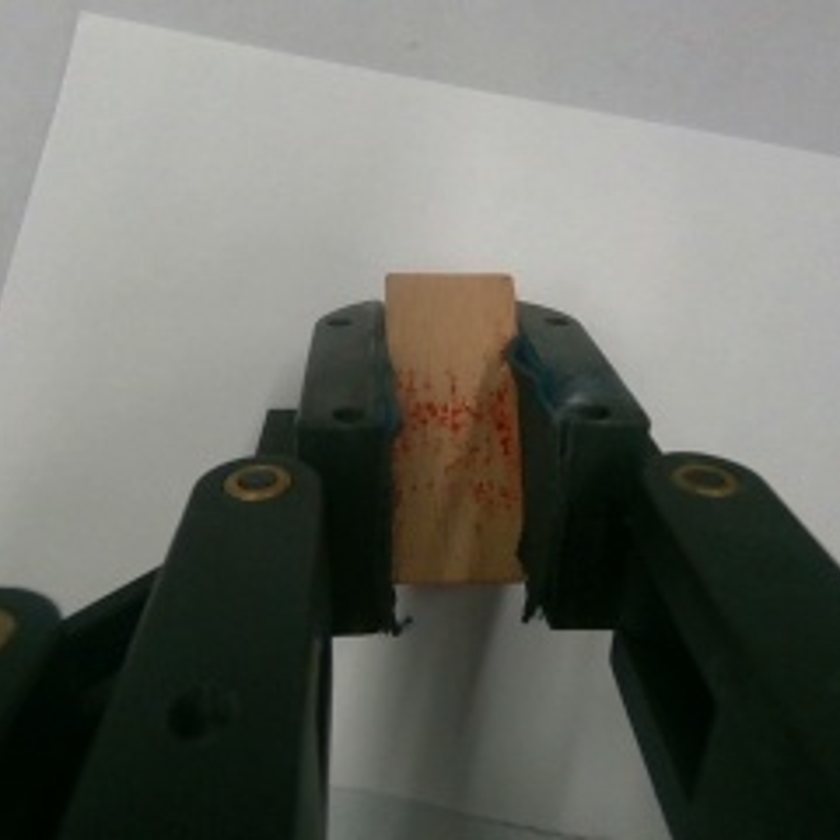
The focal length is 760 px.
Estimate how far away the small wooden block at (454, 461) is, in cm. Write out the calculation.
Real span ≈ 3.9 cm
Opposite edges: (450, 273), (458, 581)
Span in the image = √((458 - 450)² + (581 - 273)²) = 308 px
Depth = focal length · real span / span in the image = 760 · 3.9 / 308 = 9.6 cm
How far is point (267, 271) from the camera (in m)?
0.110
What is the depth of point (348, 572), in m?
0.084
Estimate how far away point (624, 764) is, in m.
0.101
